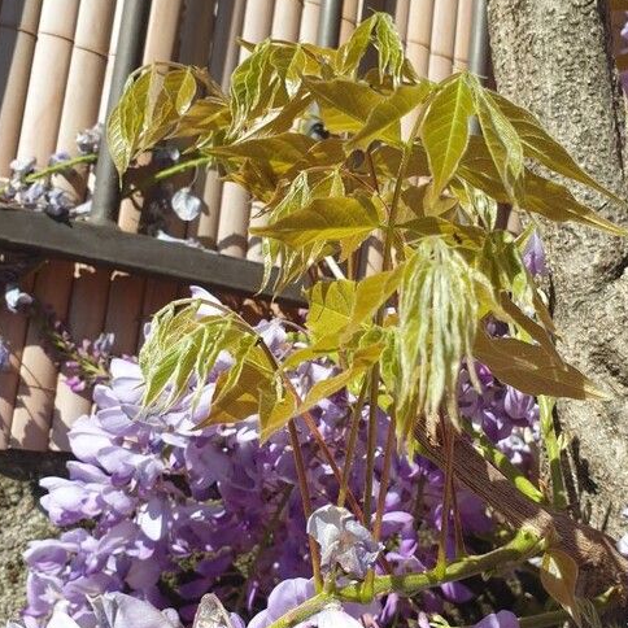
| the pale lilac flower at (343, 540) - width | 17 millimetres |
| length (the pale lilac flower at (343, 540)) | 25 millimetres |
